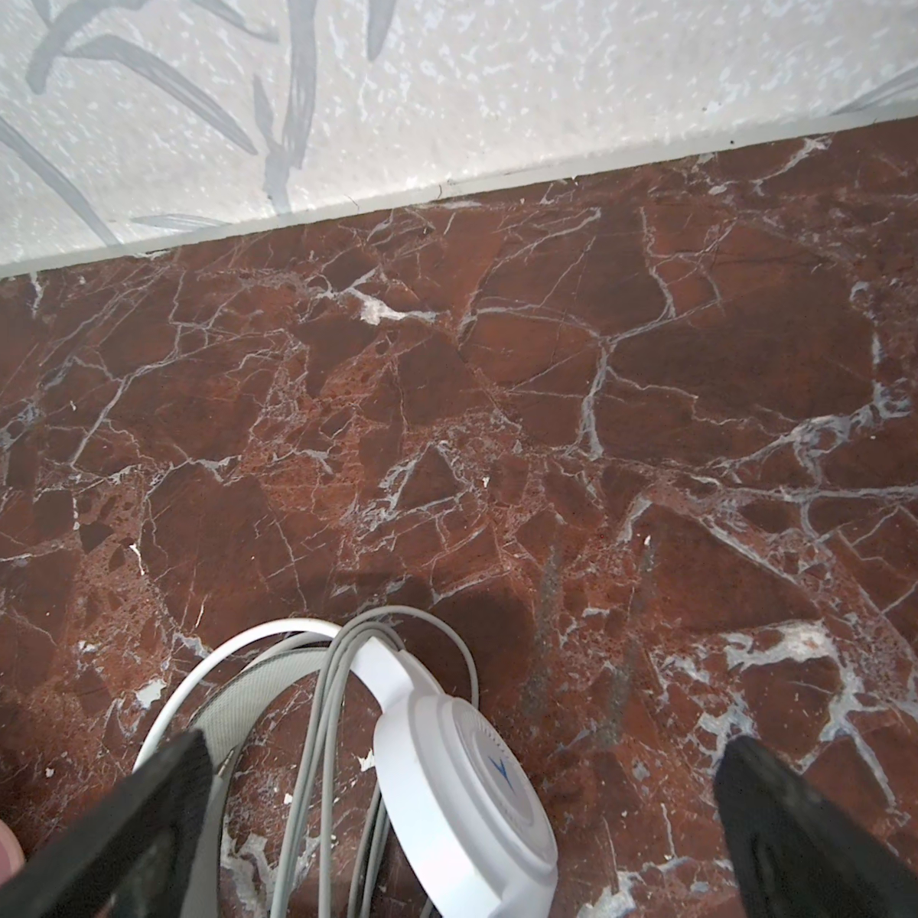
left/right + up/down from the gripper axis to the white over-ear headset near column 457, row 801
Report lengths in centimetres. 0.2 cm to the right, then 9.9 cm down
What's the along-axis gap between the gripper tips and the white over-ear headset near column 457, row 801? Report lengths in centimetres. ~5.4 cm
